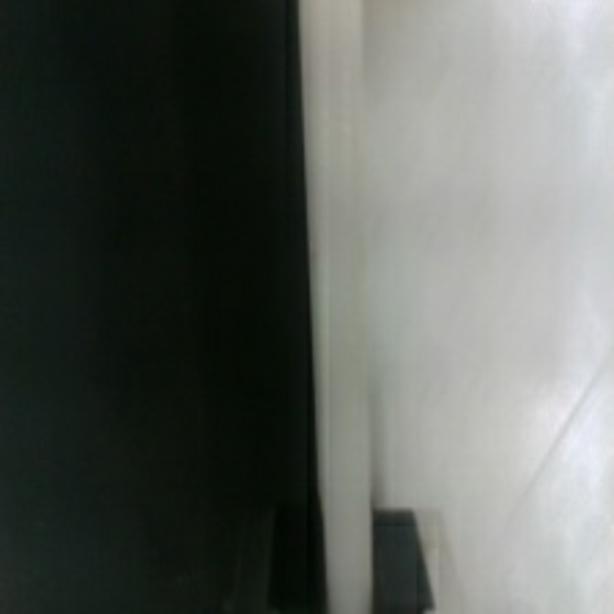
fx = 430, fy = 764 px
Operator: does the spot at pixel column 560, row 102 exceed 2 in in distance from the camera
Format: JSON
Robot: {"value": true}
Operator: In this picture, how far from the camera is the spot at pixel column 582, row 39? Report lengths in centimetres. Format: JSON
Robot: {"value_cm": 8.3}
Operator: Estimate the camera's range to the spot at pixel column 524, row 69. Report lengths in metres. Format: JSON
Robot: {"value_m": 0.084}
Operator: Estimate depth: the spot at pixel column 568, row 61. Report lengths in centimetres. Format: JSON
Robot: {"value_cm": 8.4}
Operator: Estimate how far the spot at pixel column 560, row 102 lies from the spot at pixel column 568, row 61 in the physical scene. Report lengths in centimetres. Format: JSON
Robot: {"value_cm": 0.4}
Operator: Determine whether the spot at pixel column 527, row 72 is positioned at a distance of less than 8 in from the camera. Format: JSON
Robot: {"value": true}
